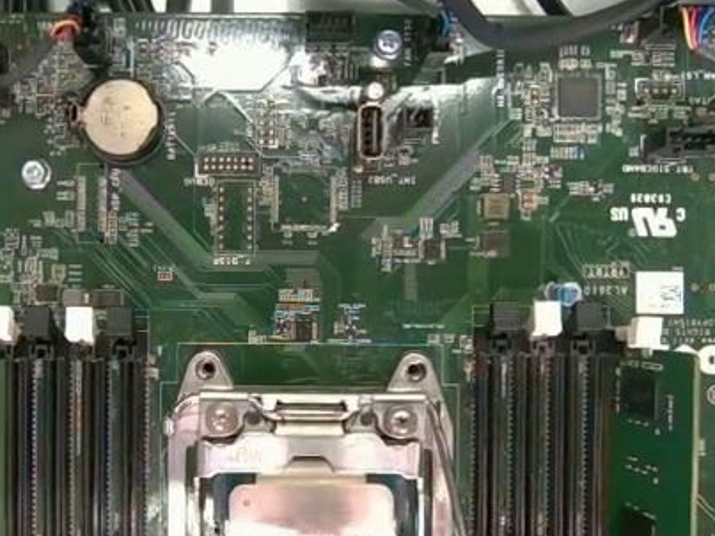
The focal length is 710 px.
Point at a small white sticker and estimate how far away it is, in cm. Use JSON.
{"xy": [659, 291], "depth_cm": 18.9}
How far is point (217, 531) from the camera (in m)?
0.184
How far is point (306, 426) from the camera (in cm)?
18.3
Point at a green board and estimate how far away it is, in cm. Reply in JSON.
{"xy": [309, 206], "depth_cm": 18.9}
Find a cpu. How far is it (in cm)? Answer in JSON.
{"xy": [265, 515], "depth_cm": 18.1}
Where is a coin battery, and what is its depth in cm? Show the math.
Position in the image: (123, 121)
Endpoints: (89, 86), (153, 150)
Size in the image = sqrt((153 - 89)^2 + (150 - 86)^2) = 91 px
True size ≈ 2.3 cm
Distance from the camera = focal length * true size / size in the image = 710 * 2.3 / 91 = 17.9 cm
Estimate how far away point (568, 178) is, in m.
0.189
